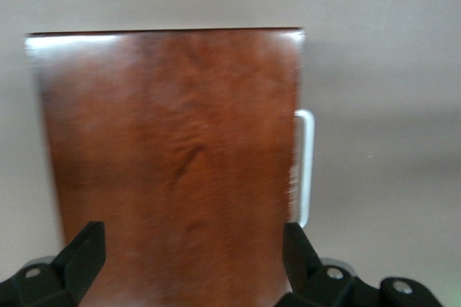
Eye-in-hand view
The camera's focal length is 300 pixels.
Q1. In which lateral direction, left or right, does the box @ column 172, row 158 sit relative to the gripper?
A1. left

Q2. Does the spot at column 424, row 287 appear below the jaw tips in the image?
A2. yes

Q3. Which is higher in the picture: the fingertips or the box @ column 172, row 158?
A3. the box @ column 172, row 158

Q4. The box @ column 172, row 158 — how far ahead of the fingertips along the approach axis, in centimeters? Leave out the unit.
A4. 15.2

